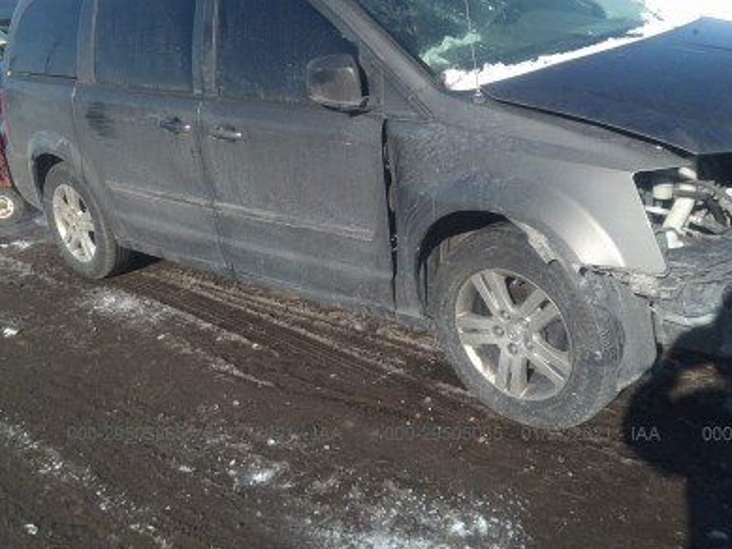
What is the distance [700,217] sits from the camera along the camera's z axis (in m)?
3.14

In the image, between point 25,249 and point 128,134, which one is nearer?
point 128,134

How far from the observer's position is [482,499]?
3.02m

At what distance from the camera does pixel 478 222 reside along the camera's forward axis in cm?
331

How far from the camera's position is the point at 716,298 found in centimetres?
288

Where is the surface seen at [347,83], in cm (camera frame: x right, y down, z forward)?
(-7, -75, 330)

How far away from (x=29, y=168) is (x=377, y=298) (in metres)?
3.13

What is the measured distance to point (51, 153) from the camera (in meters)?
5.31

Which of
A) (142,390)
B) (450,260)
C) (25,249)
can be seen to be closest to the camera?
(450,260)

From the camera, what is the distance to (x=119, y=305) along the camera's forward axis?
5.18 meters

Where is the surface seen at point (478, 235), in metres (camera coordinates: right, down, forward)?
(0.43, -0.15, 3.24)

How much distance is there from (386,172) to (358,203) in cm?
23

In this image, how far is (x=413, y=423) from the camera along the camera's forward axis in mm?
3515

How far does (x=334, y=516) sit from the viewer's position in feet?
9.94

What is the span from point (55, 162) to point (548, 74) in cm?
354

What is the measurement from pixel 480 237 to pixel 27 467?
81.2 inches

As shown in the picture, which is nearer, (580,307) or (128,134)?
(580,307)

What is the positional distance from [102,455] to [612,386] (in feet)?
6.73

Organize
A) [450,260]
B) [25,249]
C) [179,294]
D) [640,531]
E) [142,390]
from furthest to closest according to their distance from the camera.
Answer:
[25,249] > [179,294] > [142,390] > [450,260] > [640,531]

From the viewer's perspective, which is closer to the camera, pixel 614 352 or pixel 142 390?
pixel 614 352

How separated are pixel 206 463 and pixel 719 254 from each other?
2.07m

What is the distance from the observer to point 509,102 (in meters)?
3.10

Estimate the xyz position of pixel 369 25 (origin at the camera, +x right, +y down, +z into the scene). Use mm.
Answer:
(15, -1020, 3414)
